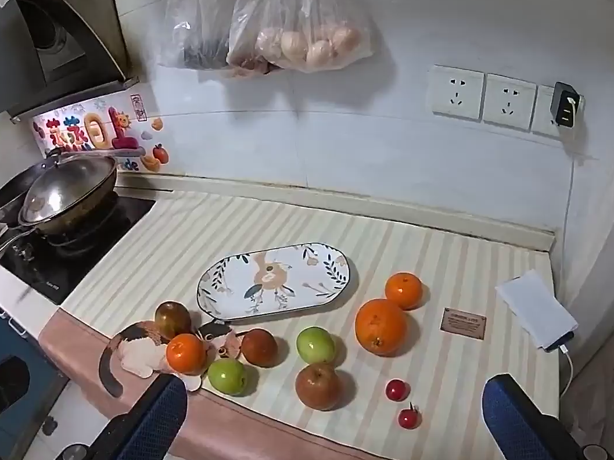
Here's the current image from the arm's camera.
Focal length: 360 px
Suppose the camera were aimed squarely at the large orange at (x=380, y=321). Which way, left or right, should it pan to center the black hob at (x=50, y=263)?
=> Left
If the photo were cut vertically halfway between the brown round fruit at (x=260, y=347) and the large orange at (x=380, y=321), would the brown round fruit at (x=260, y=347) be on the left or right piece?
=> Left
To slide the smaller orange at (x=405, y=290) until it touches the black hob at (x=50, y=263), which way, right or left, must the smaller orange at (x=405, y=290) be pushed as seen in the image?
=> Left
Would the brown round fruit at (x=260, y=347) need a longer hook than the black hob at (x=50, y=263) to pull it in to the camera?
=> No
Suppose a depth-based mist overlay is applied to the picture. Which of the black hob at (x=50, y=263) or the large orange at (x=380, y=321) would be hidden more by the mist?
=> The black hob
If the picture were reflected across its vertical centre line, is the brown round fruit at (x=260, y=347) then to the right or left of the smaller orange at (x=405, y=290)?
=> Right
